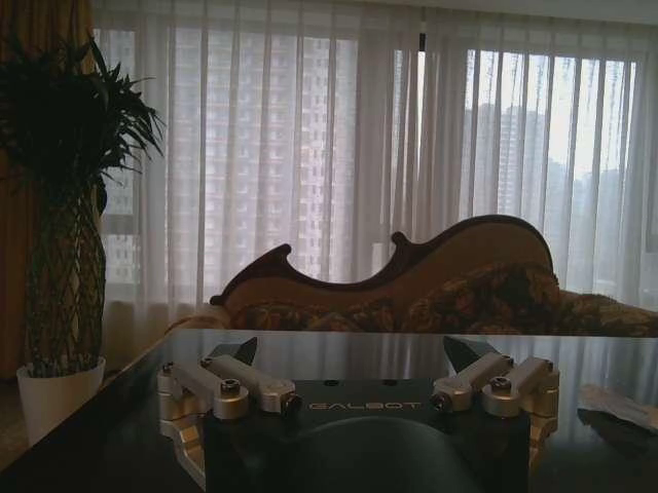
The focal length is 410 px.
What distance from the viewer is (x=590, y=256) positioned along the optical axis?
268.4 centimetres

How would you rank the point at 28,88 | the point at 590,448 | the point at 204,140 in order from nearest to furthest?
the point at 590,448 < the point at 28,88 < the point at 204,140

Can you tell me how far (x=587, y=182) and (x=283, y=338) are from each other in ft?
9.024

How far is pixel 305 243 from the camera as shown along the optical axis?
2519 millimetres

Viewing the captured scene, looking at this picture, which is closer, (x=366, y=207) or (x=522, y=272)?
(x=522, y=272)

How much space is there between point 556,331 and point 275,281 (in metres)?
1.234

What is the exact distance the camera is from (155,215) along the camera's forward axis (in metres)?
2.448

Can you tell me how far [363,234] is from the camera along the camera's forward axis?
2549 mm

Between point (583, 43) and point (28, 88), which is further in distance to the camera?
point (583, 43)

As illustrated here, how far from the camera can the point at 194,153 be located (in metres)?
2.432

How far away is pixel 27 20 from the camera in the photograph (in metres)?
2.155

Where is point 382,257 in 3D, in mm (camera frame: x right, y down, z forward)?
(332, 43, 2562)

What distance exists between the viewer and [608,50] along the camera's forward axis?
2.628 meters

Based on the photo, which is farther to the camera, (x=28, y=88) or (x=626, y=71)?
(x=626, y=71)

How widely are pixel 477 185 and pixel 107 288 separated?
240.6 centimetres

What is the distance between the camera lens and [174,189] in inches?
95.89

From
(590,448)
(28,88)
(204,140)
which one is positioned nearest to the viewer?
(590,448)

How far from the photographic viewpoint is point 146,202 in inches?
96.11

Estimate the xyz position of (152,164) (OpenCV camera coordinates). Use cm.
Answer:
(-106.3, -51.4, 242.8)

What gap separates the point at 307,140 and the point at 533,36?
160.8cm

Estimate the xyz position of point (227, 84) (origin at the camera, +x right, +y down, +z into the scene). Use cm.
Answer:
(-61.2, -99.3, 242.5)

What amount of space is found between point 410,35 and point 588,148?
4.523 ft

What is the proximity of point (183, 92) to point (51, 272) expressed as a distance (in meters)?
1.286
